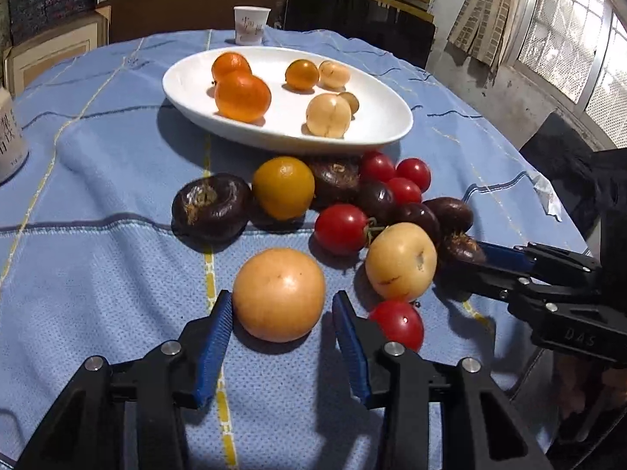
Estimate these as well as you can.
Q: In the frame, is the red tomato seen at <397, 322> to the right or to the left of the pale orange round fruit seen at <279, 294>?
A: right
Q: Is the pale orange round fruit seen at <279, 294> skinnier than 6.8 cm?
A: Yep.
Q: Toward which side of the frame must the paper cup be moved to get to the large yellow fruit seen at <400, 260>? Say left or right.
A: right
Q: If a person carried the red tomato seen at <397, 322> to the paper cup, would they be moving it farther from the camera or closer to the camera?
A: farther
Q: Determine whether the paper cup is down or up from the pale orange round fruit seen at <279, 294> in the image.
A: up
